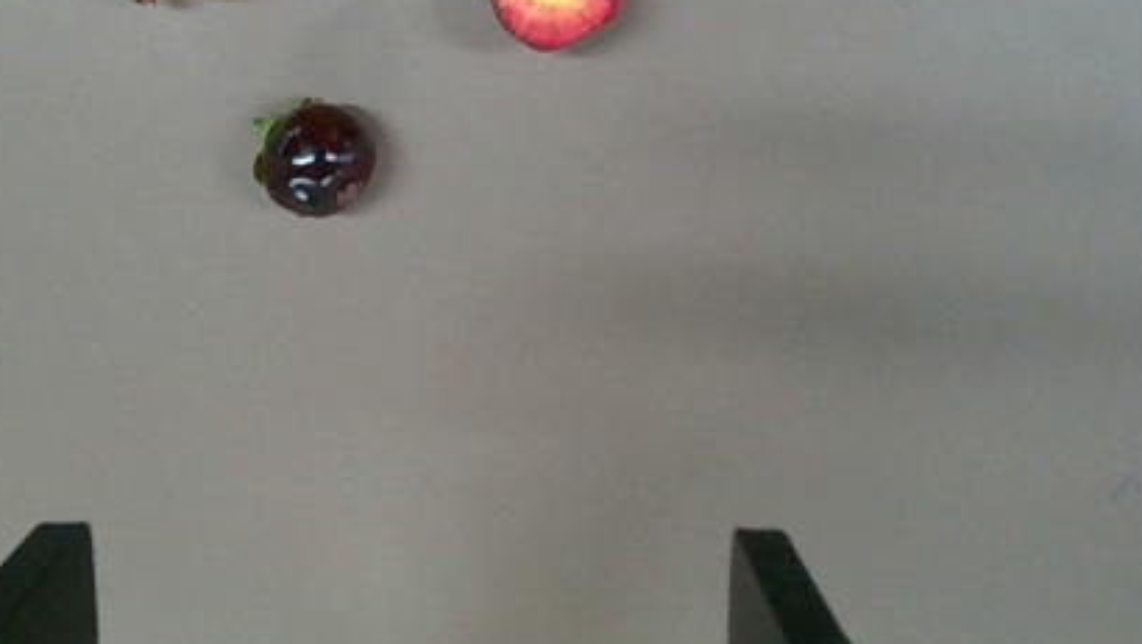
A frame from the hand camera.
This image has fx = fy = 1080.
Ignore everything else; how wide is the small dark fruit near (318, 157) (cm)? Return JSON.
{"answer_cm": 6.1}

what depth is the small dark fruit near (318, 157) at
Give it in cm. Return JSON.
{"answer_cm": 55.5}

